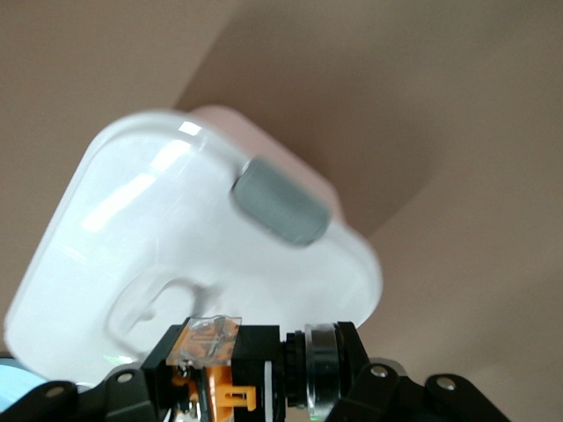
more distant of the point at (x=23, y=142) / the point at (x=203, y=302) ... point at (x=23, y=142)
the point at (x=200, y=43) observed depth (mm) ... 316
the point at (x=57, y=149) vs the point at (x=317, y=41) nearer camera ... point at (x=317, y=41)
